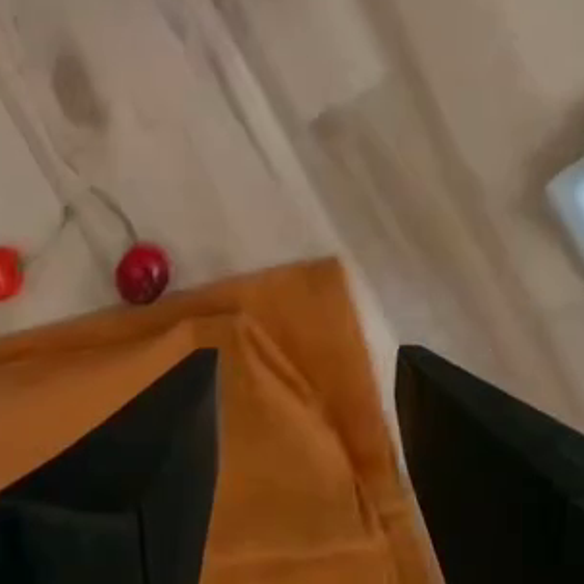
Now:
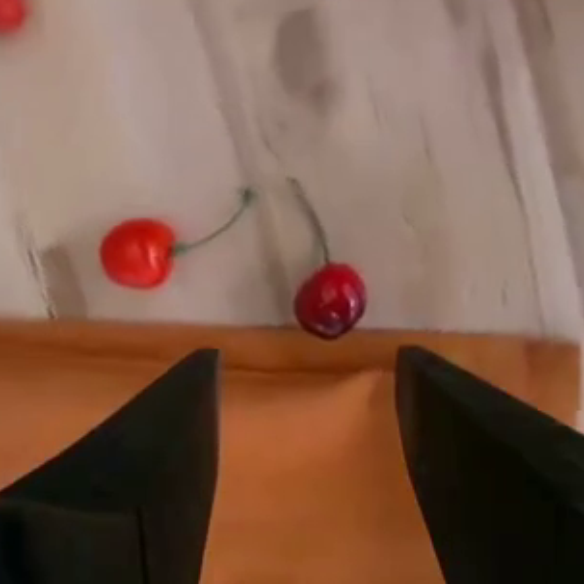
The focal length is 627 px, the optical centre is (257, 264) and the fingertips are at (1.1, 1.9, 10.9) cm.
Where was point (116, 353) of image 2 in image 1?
[2, 361]
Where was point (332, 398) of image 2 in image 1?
[158, 348]
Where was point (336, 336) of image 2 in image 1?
[152, 300]
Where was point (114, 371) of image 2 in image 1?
out of view
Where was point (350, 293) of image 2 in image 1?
[156, 264]
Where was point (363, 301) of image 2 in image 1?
[168, 267]
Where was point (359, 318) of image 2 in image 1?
[167, 282]
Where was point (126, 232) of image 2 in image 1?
out of view
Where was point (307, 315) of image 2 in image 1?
[127, 289]
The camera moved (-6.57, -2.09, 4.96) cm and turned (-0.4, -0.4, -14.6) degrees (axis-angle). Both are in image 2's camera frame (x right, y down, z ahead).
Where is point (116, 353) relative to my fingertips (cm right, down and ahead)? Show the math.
Same point in image 1: (2, 361)
Lens distortion: small
With the camera's turn undone = (2, 361) rotated by (0.4, 0.4, 14.6) degrees = (-8, 290)
Disparity in x = -8 − 116 = -124 px
Pixels from centre = -8 − 257 = -265 px
Depth = (focal length × move right − pixels from centre × move ahead) ÷ disparity = (627 × (-6.57) − (-265) × 4.96) ÷ (-124) = (-4119.39 − (-1314.4)) ÷ (-124) = -2804.99 ÷ (-124) = 22.6 cm
Right of the camera = (x − centre x) × depth ÷ focal length = (116 − 257) × 22.6 ÷ 627 = -5.1 cm
Down from the camera = (y − centre y) × depth ÷ focal length = (353 − 264) × 22.6 ÷ 627 = 3.2 cm
From the fingertips = (right, down, depth) − fingertips = (-5.1, 3.2, 22.6) − (1.1, 1.9, 10.9) = (-6.2, 1.3, 11.7) cm
Would closing now pinch that exact spot? no
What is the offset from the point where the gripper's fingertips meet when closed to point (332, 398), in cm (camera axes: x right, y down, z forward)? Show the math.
Same point in image 1: (158, 348)
Lens distortion: small
With the camera's turn undone = (158, 348) rotated by (0.4, 0.4, 14.6) degrees = (145, 316)
Disparity in x = 145 − 332 = -187 px
Pixels from centre = 145 − 257 = -112 px
Depth = (focal length × move right − pixels from centre × move ahead) ÷ disparity = (627 × (-6.57) − (-112) × 4.96) ÷ (-187) = (-4119.39 − (-555.52)) ÷ (-187) = -3563.87 ÷ (-187) = 19.1 cm
Right of the camera = (x − centre x) × depth ÷ focal length = (332 − 257) × 19.1 ÷ 627 = 2.3 cm
Down from the camera = (y − centre y) × depth ÷ focal length = (398 − 264) × 19.1 ÷ 627 = 4.1 cm
From the fingertips = (right, down, depth) − fingertips = (2.3, 4.1, 19.1) − (1.1, 1.9, 10.9) = (1.2, 2.2, 8.2) cm
Would closing now pinch that exact spot? no
